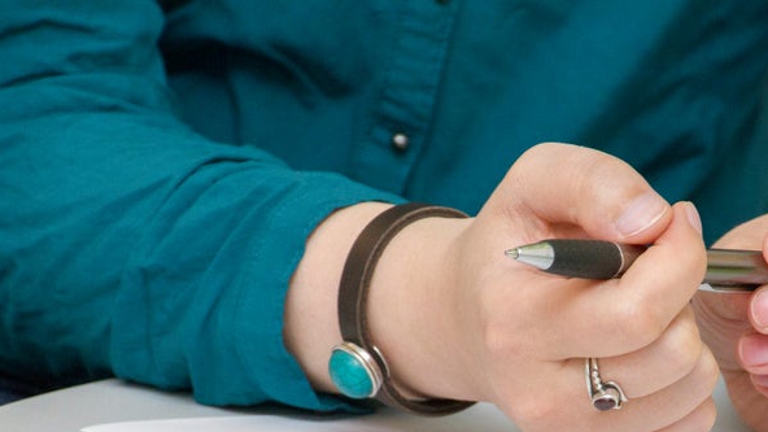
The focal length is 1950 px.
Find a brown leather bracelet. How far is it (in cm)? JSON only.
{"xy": [357, 343], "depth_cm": 64.7}
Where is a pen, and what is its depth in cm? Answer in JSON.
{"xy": [625, 253], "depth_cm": 56.1}
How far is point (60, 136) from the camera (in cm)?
72.7
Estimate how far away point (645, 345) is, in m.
0.56
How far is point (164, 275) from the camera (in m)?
0.69
